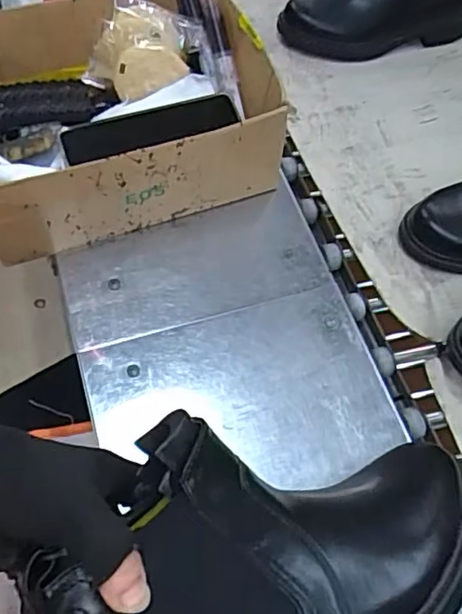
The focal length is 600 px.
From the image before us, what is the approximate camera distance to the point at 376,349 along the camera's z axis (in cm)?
53.3

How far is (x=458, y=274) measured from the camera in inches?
22.50

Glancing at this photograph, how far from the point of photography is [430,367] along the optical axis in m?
0.540

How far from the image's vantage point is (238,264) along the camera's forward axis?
0.536 m

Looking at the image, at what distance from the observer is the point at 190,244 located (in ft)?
1.797

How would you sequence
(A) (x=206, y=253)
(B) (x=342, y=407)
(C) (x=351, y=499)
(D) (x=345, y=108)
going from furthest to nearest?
(D) (x=345, y=108), (A) (x=206, y=253), (B) (x=342, y=407), (C) (x=351, y=499)

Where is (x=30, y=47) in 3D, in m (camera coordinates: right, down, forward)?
(-0.186, -0.241, 0.547)

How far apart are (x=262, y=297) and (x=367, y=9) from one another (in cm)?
39.5

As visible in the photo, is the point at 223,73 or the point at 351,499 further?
the point at 223,73

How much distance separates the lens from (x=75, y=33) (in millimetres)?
543

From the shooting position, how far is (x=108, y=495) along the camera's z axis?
0.973ft

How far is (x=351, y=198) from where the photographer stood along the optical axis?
61.3cm

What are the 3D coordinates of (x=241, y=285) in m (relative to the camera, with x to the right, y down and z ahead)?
(0.009, -0.019, 0.525)

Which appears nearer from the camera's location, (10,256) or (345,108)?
(10,256)

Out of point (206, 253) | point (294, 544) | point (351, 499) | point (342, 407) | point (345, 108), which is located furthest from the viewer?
point (345, 108)

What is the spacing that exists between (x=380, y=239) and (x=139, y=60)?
28.8 cm

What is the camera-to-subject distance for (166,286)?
52.4cm

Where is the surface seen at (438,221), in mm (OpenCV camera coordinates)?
(196, -82, 571)

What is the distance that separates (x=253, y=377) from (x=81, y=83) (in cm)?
34.0

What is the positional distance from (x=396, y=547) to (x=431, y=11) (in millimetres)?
607

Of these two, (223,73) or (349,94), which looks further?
(349,94)

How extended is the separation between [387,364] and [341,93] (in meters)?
0.328

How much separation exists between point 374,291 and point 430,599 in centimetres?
29.0
